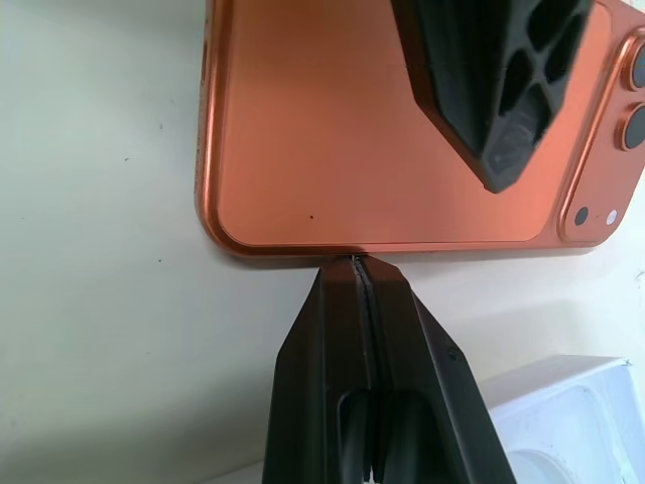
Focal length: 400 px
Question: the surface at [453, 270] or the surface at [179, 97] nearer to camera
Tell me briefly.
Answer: Closer: the surface at [179, 97]

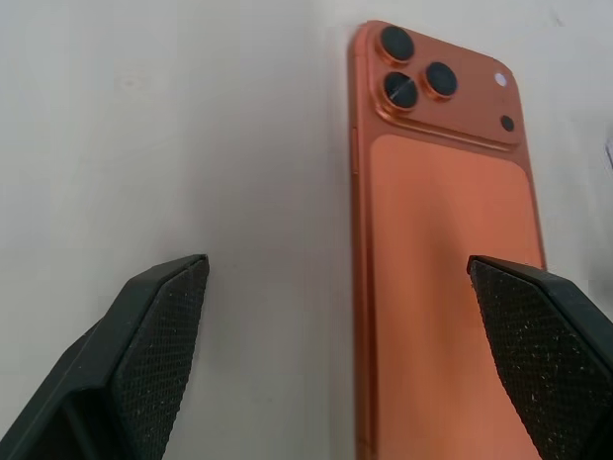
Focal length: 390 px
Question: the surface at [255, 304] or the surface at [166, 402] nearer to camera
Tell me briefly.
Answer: Closer: the surface at [166, 402]

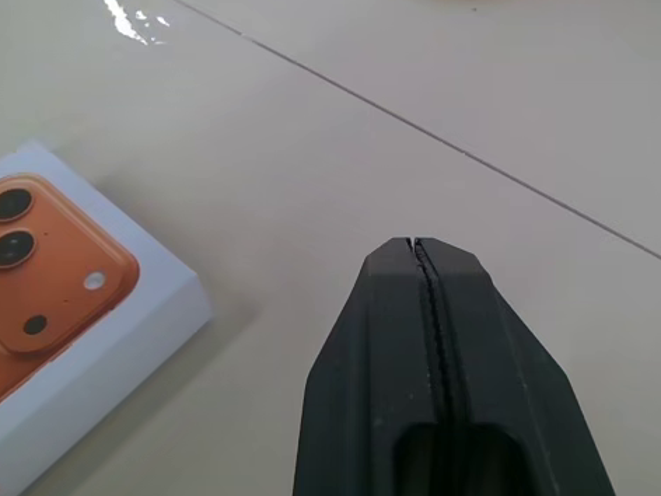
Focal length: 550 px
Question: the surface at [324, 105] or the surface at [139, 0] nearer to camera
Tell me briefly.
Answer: Closer: the surface at [324, 105]

